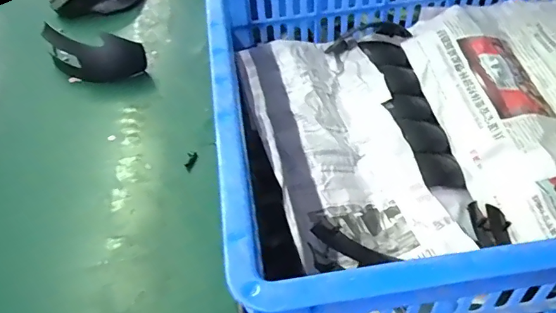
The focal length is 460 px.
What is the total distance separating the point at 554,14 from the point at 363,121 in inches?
12.62

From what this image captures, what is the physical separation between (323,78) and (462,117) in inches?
6.90

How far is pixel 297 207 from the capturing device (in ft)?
1.56

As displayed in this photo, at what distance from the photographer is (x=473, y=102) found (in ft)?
1.79

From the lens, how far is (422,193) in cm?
48.5

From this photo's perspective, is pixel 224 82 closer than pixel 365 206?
Yes

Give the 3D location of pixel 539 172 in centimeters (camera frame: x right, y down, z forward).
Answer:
(27.1, 1.7, 47.8)

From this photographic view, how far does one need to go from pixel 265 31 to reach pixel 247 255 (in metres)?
0.42

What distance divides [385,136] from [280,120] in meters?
0.12

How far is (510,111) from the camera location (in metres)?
0.53

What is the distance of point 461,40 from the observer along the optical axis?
59.9 centimetres

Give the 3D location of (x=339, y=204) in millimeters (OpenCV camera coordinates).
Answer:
(64, 50, 477)

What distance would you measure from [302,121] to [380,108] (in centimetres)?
9.7

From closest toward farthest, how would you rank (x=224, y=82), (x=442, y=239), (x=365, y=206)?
(x=224, y=82)
(x=442, y=239)
(x=365, y=206)

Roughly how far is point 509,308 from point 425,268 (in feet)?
0.37

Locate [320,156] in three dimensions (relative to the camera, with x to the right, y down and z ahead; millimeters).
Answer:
(46, 0, 507)

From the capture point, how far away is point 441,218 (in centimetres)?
45.5

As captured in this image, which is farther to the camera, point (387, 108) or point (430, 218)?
point (387, 108)

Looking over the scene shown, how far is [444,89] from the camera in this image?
22.46 inches

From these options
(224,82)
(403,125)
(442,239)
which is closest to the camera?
(224,82)

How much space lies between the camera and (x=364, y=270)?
0.893ft

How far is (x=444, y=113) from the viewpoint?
554 mm
